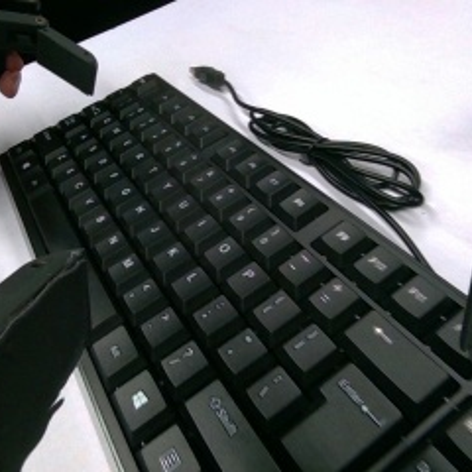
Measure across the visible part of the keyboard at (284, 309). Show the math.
True size: about 13.0 cm
Opposite edges: (96, 419), (395, 245)
Size in the image = sqrt((395 - 96)^2 + (419 - 245)^2) = 346 px
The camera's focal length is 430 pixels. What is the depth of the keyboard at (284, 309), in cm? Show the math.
Distance from the camera = focal length * true size / size in the image = 430 * 13.0 / 346 = 16.2 cm
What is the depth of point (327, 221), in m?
0.185
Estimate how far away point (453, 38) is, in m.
0.304
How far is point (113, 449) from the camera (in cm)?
14.4
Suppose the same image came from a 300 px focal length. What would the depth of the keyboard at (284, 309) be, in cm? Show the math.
Distance from the camera = focal length * true size / size in the image = 300 * 13.0 / 346 = 11.3 cm
